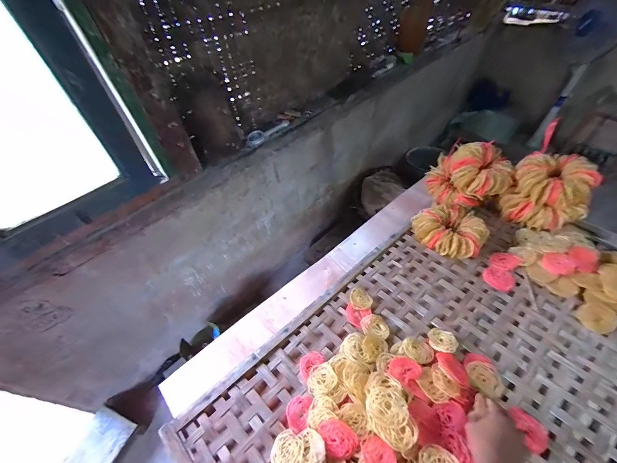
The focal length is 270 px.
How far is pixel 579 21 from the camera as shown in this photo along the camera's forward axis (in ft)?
5.34

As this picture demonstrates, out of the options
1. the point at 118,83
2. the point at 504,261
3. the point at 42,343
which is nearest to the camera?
the point at 118,83

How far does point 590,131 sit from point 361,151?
1.63 m

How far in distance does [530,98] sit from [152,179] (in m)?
2.46

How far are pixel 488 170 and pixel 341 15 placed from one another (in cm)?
86.2

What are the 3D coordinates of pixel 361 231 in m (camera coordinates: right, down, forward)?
(0.170, 0.001, 0.881)

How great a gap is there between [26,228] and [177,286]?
50.4cm

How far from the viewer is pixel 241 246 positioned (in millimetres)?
1268

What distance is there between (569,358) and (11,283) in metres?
1.37

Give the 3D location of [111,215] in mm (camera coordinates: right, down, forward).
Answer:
(-597, -50, 833)

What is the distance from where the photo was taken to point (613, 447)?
50.3cm

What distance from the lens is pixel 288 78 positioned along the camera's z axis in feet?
3.73

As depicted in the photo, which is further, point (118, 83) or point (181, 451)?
point (118, 83)

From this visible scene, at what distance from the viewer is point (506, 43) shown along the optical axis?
1.90 m

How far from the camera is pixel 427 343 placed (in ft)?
2.07

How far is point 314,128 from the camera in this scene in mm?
1217

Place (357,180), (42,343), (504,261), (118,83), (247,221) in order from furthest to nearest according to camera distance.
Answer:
(357,180), (247,221), (42,343), (504,261), (118,83)

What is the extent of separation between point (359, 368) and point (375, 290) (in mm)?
215

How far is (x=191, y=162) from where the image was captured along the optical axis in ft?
3.08

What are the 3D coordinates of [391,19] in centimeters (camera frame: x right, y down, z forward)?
(38.8, -99.6, 128.9)

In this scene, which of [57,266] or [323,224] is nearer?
[57,266]

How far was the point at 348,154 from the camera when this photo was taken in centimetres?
143.4
